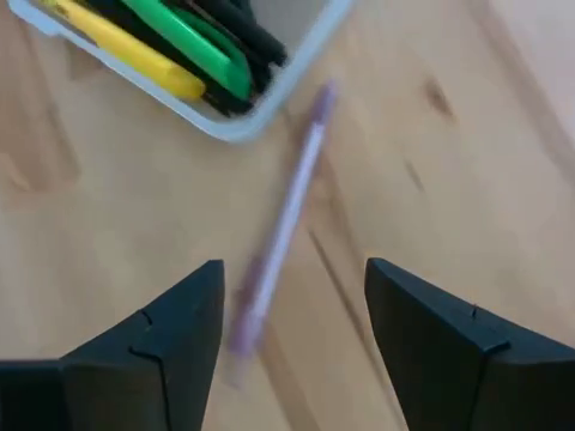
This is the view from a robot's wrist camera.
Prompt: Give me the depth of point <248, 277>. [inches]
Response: 7 in

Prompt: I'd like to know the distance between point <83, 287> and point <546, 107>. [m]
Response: 0.23 m

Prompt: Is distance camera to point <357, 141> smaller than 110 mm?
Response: no

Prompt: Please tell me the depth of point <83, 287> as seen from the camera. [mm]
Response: 171 mm

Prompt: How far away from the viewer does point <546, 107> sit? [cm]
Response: 19 cm

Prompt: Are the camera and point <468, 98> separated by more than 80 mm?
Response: yes

